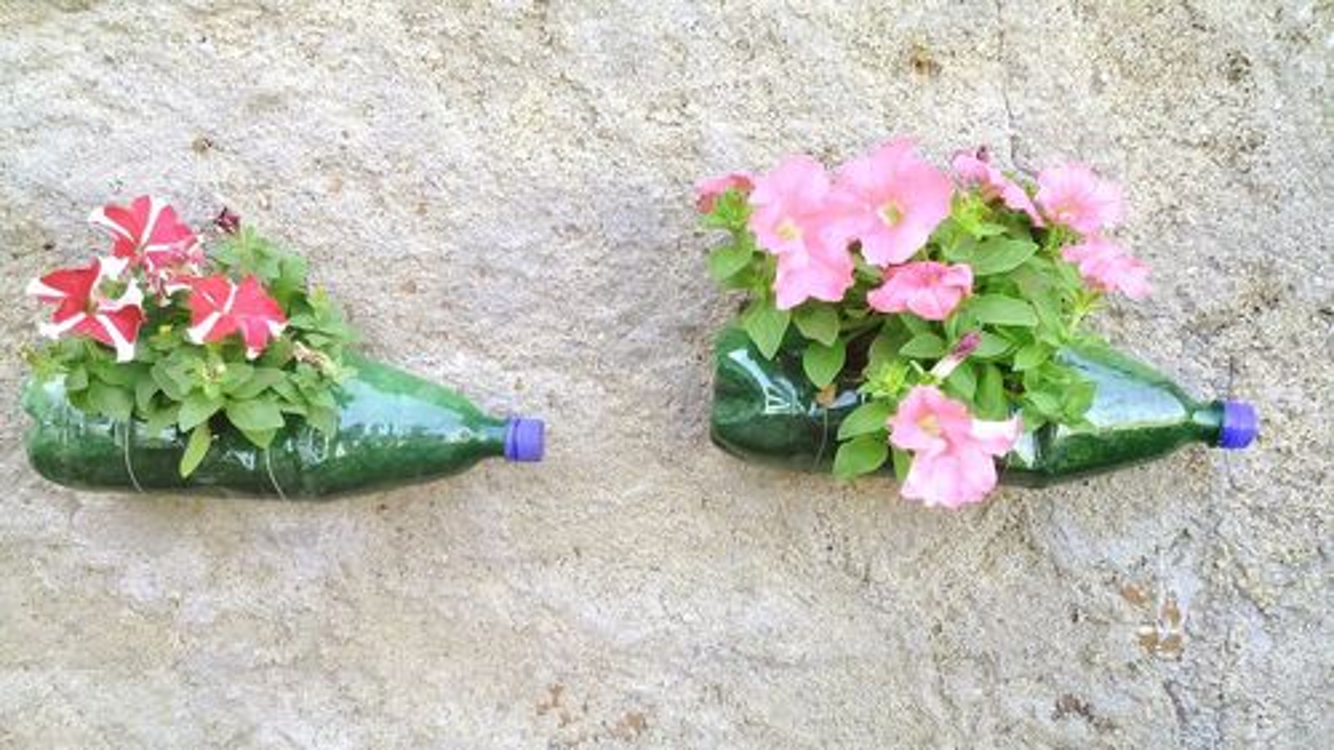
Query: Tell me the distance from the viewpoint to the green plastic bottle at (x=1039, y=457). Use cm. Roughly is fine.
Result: The depth of the green plastic bottle at (x=1039, y=457) is 117 cm.
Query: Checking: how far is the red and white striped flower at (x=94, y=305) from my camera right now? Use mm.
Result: Relative to the camera, the red and white striped flower at (x=94, y=305) sits at a depth of 1097 mm.
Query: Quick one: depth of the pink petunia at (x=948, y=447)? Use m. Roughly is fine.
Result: Measured from the camera, the pink petunia at (x=948, y=447) is 1.06 m away.
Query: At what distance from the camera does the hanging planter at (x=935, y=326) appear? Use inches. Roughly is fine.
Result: The distance between the lens and the hanging planter at (x=935, y=326) is 44 in.
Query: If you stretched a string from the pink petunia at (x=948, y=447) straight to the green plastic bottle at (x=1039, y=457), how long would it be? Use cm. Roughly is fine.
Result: The 3D distance between the pink petunia at (x=948, y=447) and the green plastic bottle at (x=1039, y=457) comes to 13 cm.
